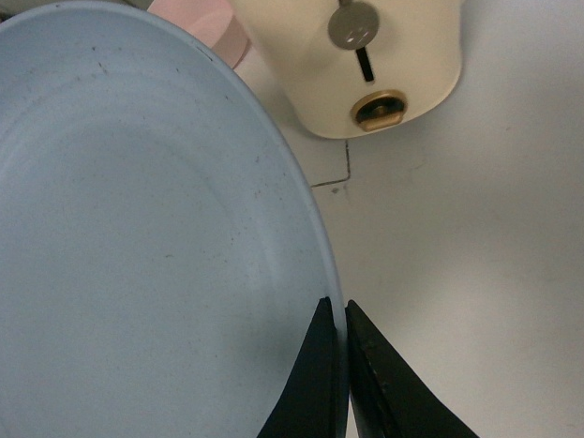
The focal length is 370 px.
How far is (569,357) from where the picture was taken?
0.208 m

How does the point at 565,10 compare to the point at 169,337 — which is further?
the point at 565,10

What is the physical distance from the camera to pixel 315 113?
276 mm

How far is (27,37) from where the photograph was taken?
0.440 ft

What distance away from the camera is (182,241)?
5.08 inches

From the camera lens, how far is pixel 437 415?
6.3cm

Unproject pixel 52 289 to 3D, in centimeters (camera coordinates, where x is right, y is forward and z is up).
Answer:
(-9.6, 14.8, -2.8)

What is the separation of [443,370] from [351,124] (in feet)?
0.586

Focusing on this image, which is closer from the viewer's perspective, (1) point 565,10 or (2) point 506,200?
(2) point 506,200

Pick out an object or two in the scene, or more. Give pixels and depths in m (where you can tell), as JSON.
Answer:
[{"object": "blue plate", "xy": [132, 248], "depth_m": 0.135}, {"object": "toaster", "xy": [366, 54]}]

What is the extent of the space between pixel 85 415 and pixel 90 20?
0.146 meters

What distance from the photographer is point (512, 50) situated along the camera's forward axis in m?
0.285

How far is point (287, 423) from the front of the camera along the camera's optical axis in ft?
0.211

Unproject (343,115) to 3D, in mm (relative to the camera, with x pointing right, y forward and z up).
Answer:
(37, 269, 74)

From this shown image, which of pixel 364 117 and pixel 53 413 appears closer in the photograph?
pixel 53 413

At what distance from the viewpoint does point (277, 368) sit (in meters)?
0.118

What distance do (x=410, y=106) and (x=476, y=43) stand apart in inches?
3.69

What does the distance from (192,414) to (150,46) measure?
0.413 ft
